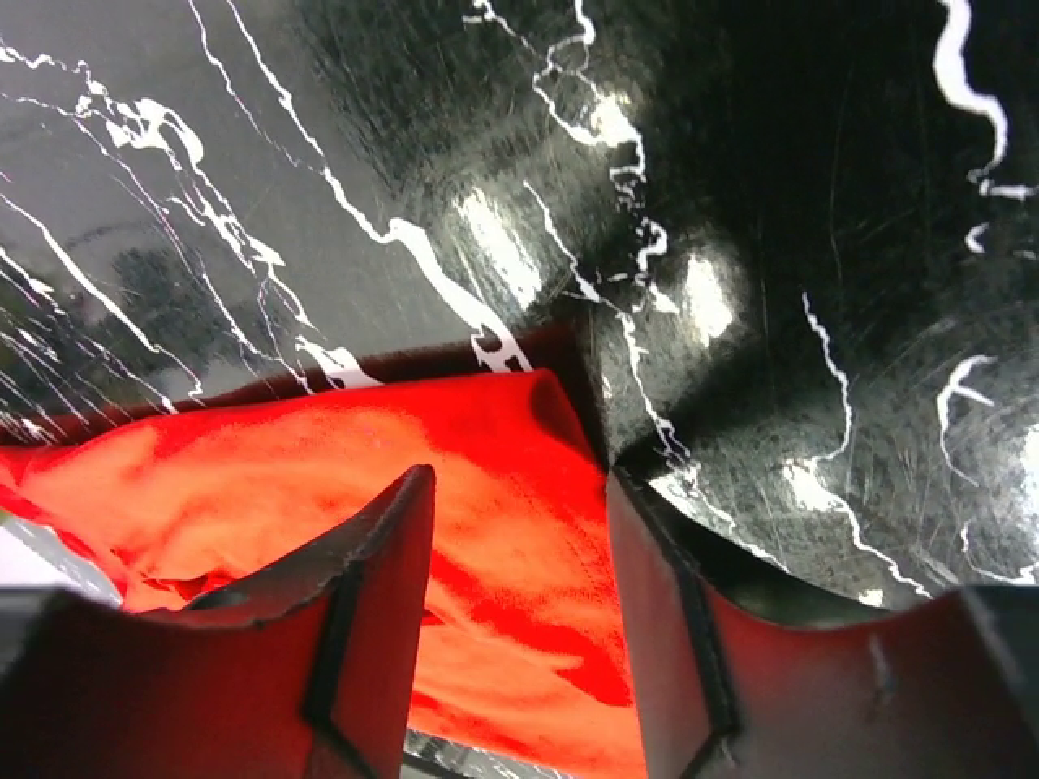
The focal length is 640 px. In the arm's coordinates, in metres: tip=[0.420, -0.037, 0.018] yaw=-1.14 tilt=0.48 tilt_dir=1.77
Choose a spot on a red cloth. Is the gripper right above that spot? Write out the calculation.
Red cloth: pixel (185, 502)
Where the gripper would land: (528, 463)
Gap right in the image ≈ -0.176 m
Gap up in the image ≈ -0.119 m
Image right, in the arm's axes = (cos(yaw), sin(yaw)) = (cos(-1.14), sin(-1.14)) = (0.418, -0.909)
Image up, in the arm's axes = (-sin(yaw), cos(yaw)) = (0.909, 0.418)
Move = gap right × image right + gap up × image up = -0.176 × (0.418, -0.909) + (-0.119) × (0.909, 0.418) = (-0.182, 0.110) m
Goal = tip + move = (0.420, -0.037) + (-0.182, 0.110) = (0.238, 0.073) m
Length of the move = √((-0.182)² + 0.110²) = 0.213 m
Lined up (within 0.02 m)? 0.213 ≥ 0.02, so no
